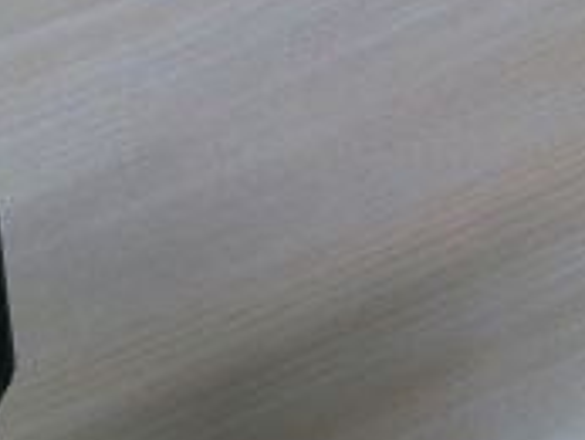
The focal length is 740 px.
Operator: Estimate the camera's range to pixel (346, 421).
A. 139 millimetres B. 201 millimetres
Robot: A
Operator: Distance of pixel (130, 340) from the lens?
A. 247 millimetres B. 140 millimetres
Robot: B
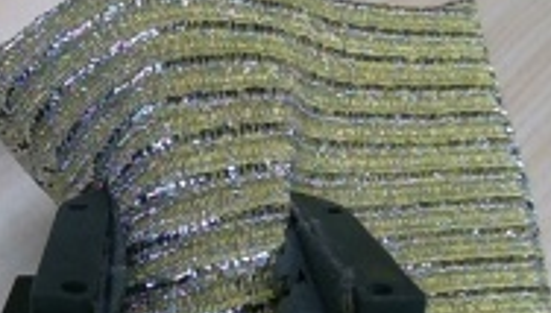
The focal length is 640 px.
Operator: Estimate the camera's range to pixel (197, 33).
A. 113 millimetres B. 56 millimetres
Robot: A
Operator: Distance of pixel (423, 92) from the lens?
A. 258 millimetres B. 145 millimetres C. 81 millimetres
Robot: B
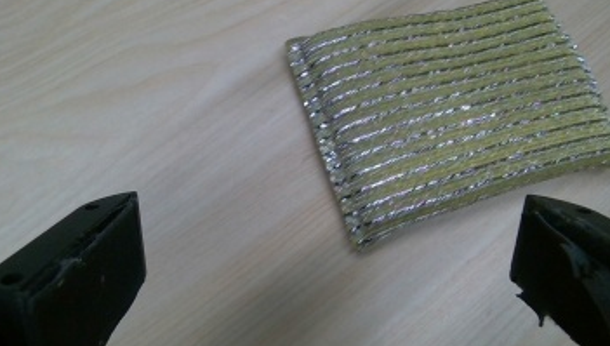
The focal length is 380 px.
Operator: Estimate the camera's range to pixel (496, 287).
A. 281 millimetres B. 152 millimetres
Robot: B
Operator: Distance of pixel (565, 6) from the lens?
A. 83 millimetres B. 203 millimetres C. 53 millimetres D. 130 millimetres
Robot: B
